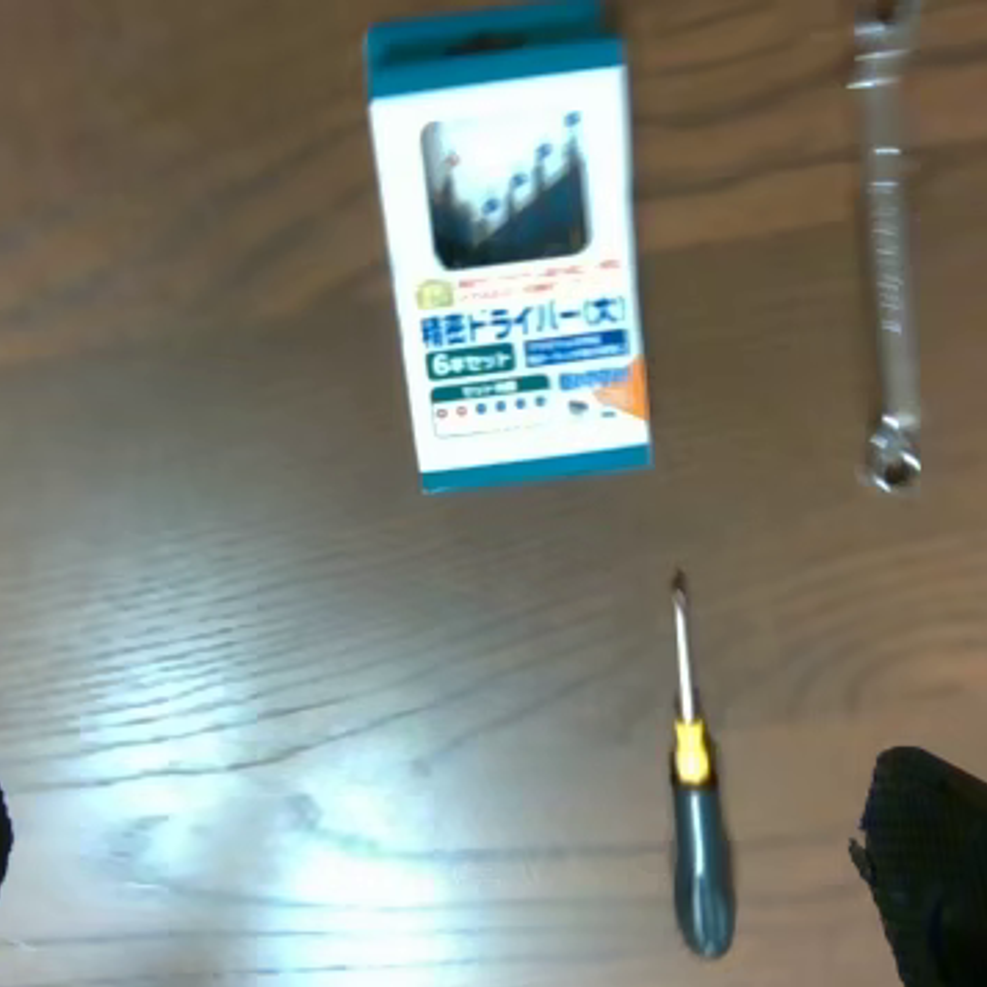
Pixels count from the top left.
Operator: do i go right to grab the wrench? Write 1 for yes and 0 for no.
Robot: 1
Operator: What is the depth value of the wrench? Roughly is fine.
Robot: 11in.
